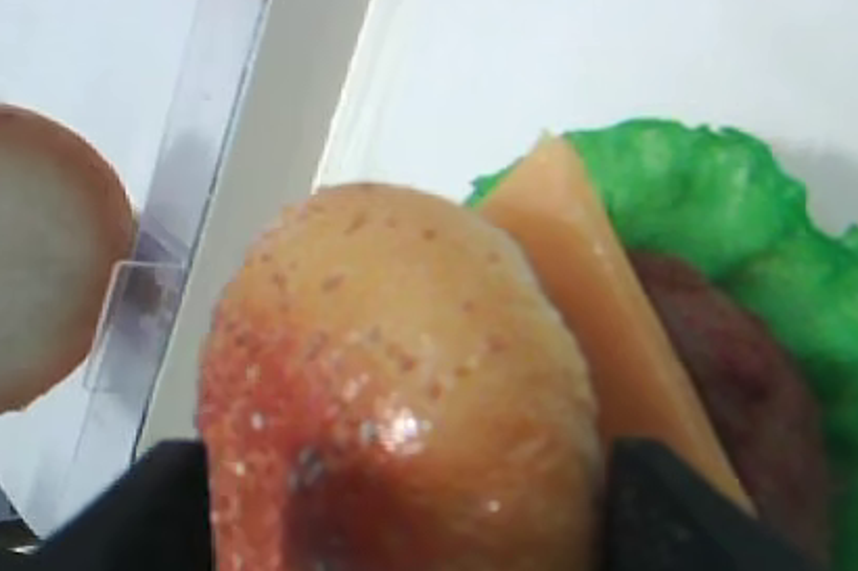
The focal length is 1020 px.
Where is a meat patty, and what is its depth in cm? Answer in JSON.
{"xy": [754, 392], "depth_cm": 13.9}
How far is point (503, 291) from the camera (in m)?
0.116
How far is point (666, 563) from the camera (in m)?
0.098
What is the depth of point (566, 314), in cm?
15.0
